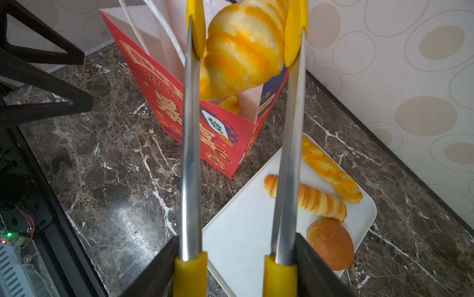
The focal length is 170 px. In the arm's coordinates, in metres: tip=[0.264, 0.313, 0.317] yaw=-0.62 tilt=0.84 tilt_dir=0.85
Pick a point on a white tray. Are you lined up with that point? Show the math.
White tray: pixel (237, 231)
Going straight down, the gripper lands at: (221, 223)
Gap right in the picture ≈ 0.036 m
Gap up in the picture ≈ -0.015 m
Picture right, in the arm's axes = (cos(yaw), sin(yaw)) = (cos(-0.62), sin(-0.62)) = (0.814, -0.581)
Picture up, in the arm's axes = (-sin(yaw), cos(yaw)) = (0.581, 0.814)
Move = gap right × picture right + gap up × picture up = 0.036 × (0.814, -0.581) + (-0.015) × (0.581, 0.814) = (0.021, -0.033) m
Goal = tip + move = (0.264, 0.313) + (0.021, -0.033) = (0.285, 0.280) m
Distance to move = √(0.021² + (-0.033)²) = 0.039 m
Lined up (within 0.02 m)? 0.039 ≥ 0.02, so no
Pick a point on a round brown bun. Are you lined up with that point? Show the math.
Round brown bun: pixel (328, 237)
Going straight down, the gripper lands at: (221, 223)
Gap right in the picture ≈ 0.225 m
Gap up in the picture ≈ -0.024 m
Picture right, in the arm's axes = (cos(yaw), sin(yaw)) = (cos(-0.62), sin(-0.62)) = (0.814, -0.581)
Picture up, in the arm's axes = (-sin(yaw), cos(yaw)) = (0.581, 0.814)
Move = gap right × picture right + gap up × picture up = 0.225 × (0.814, -0.581) + (-0.024) × (0.581, 0.814) = (0.169, -0.150) m
Goal = tip + move = (0.264, 0.313) + (0.169, -0.150) = (0.433, 0.163) m
Distance to move = √(0.169² + (-0.150)²) = 0.226 m
Lined up (within 0.02 m)? 0.226 ≥ 0.02, so no
